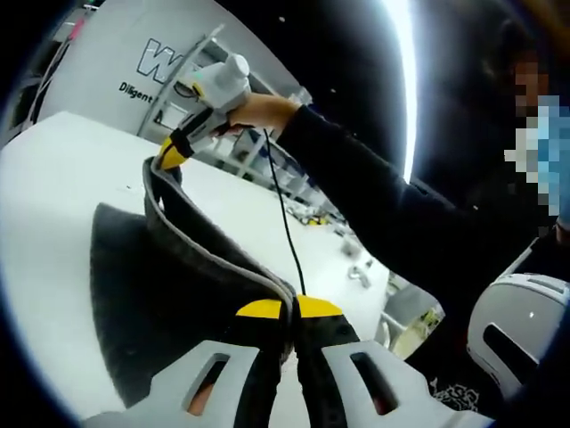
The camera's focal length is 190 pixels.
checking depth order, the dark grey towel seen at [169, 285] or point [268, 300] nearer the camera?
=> Point [268, 300].
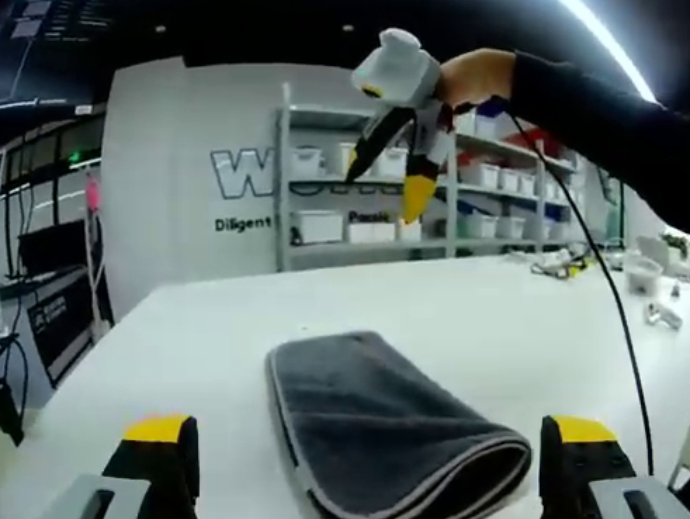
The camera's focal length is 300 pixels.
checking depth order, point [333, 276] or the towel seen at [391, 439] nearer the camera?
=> The towel seen at [391, 439].
